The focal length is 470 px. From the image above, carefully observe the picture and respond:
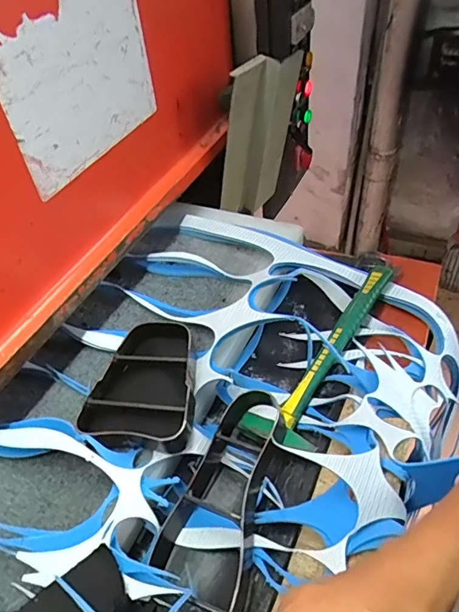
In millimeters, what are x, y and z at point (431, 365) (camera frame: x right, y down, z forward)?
(246, 73, 570)

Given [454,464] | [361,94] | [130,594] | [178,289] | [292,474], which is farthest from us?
[361,94]

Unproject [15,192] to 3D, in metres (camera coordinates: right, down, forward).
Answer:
(-0.217, -0.116, 0.477)

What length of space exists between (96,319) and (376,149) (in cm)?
144.4

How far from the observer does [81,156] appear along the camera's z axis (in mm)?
541

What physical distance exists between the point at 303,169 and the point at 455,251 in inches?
49.10

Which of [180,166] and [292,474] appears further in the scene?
[180,166]

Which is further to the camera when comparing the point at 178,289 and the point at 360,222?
the point at 360,222

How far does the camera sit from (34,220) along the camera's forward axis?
1.676ft

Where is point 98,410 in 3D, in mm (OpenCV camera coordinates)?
(-143, 113, 512)

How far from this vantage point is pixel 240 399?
20.62 inches

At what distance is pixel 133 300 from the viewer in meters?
0.658

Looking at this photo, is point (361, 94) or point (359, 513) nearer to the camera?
point (359, 513)

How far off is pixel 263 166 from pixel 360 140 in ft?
3.226

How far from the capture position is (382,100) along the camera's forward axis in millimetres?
1551

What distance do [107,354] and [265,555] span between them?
30.0cm

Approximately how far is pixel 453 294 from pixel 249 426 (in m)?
1.817

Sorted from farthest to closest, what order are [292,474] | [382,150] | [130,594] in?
1. [382,150]
2. [292,474]
3. [130,594]

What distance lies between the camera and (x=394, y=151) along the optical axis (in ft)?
5.841

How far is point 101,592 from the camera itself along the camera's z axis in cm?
39.2

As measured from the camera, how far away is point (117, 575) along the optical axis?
0.399 meters

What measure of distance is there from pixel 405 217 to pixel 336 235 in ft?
1.045

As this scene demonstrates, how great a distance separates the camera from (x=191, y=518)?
18.76 inches
